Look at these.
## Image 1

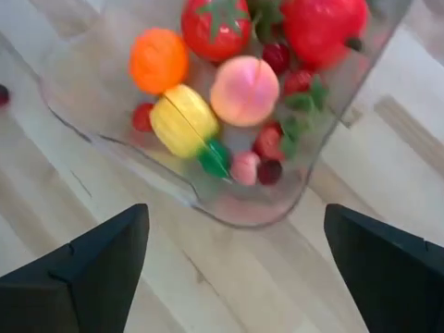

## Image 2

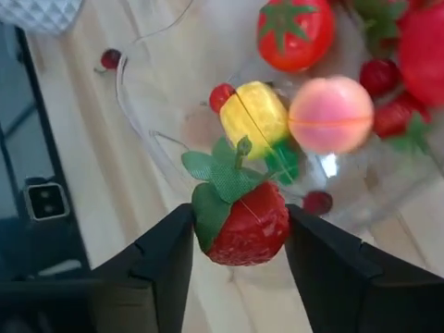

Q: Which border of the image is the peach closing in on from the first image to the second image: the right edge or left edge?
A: right edge
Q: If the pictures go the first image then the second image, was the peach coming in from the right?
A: no
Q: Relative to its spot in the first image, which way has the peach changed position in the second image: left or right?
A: right
